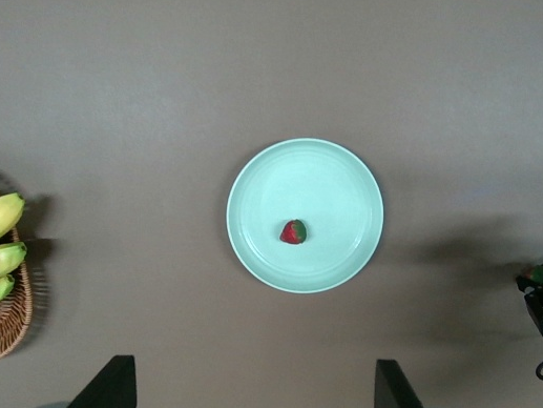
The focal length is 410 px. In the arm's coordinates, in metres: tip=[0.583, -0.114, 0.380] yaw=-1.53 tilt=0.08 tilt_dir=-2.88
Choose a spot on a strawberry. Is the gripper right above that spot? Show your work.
Strawberry: at (293, 235)
Going straight down, the gripper lands at: (268, 227)
Offset right in the image ≈ 0.031 m
Offset up in the image ≈ -0.005 m
Image right, in the arm's axes = (cos(yaw), sin(yaw)) = (cos(-1.53), sin(-1.53)) = (0.041, -0.999)
Image up, in the arm's axes = (-sin(yaw), cos(yaw)) = (0.999, 0.041)
Move = offset right × image right + offset up × image up = 0.031 × (0.041, -0.999) + (-0.005) × (0.999, 0.041) = (-0.004, -0.031) m
Goal = tip + move = (0.583, -0.114) + (-0.004, -0.031) = (0.579, -0.145) m
Length of the move = √((-0.004)² + (-0.031)²) = 0.031 m
Lined up (within 0.02 m)? 0.031 ≥ 0.02, so no
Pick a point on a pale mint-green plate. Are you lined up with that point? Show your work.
Pale mint-green plate: at (312, 181)
Going straight down, the gripper lands at: (268, 227)
Offset right in the image ≈ 0.058 m
Offset up in the image ≈ 0.060 m
Image right, in the arm's axes = (cos(yaw), sin(yaw)) = (cos(-1.53), sin(-1.53)) = (0.041, -0.999)
Image up, in the arm's axes = (-sin(yaw), cos(yaw)) = (0.999, 0.041)
Move = offset right × image right + offset up × image up = 0.058 × (0.041, -0.999) + 0.060 × (0.999, 0.041) = (0.062, -0.055) m
Goal = tip + move = (0.583, -0.114) + (0.062, -0.055) = (0.645, -0.169) m
Length of the move = √(0.062² + (-0.055)²) = 0.083 m
Lined up (within 0.02 m)? 0.083 ≥ 0.02, so no
